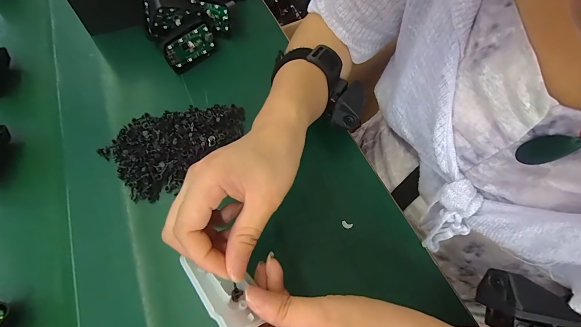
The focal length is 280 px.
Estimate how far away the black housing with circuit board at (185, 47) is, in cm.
36.3
